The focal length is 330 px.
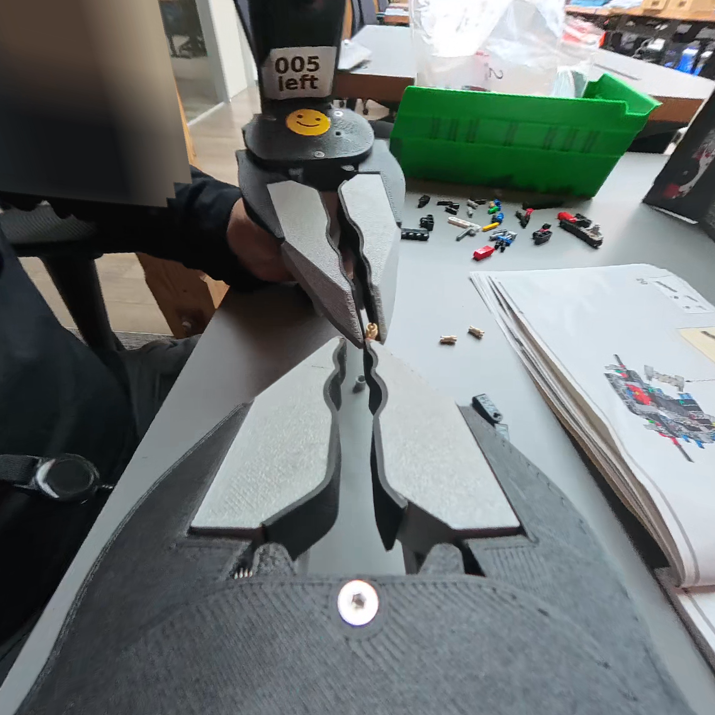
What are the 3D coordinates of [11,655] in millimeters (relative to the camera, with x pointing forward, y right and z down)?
(196, -213, 184)

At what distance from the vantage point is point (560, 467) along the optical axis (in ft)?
0.64

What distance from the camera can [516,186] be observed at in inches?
18.55

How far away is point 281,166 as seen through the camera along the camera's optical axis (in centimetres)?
18.9

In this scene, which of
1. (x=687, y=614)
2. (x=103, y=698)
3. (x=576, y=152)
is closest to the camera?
(x=103, y=698)

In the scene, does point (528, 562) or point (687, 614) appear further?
point (687, 614)

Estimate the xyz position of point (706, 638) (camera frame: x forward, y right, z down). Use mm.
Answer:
(135, 148, 119)

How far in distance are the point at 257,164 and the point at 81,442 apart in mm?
235

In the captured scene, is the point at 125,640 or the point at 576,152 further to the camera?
the point at 576,152

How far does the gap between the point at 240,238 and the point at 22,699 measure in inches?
10.64

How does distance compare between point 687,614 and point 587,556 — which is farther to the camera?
point 687,614

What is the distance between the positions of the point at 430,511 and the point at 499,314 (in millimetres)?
257

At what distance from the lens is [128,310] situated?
4.398 feet

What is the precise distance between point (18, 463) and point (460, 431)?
230 mm

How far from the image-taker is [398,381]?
106 millimetres

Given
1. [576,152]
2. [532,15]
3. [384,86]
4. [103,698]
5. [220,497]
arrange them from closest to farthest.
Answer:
[103,698], [220,497], [576,152], [532,15], [384,86]

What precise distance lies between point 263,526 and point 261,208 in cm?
15.8

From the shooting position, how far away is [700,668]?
13.3cm

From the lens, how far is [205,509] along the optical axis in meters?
0.07

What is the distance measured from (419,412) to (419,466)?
20 mm

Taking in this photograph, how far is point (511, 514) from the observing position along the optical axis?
0.214 feet

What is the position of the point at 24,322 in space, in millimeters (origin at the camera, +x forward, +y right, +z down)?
(231, -230, -23)

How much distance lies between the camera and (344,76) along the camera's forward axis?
0.58 m
